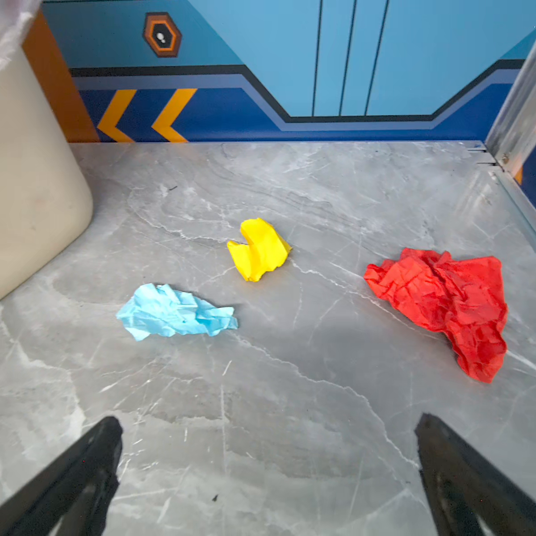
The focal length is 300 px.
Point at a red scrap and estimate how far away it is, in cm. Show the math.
Position in the image: (446, 293)
Endpoints: (425, 328), (487, 257)
Size in the image = sqrt((487 - 425)**2 + (328 - 257)**2) = 94 px
Real size ~ 7.7 cm
Depth = focal length * real size / size in the image = 300 * 7.7 / 94 = 24.6 cm
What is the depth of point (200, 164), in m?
0.385
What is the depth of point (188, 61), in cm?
38.2
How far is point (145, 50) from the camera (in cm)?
37.4
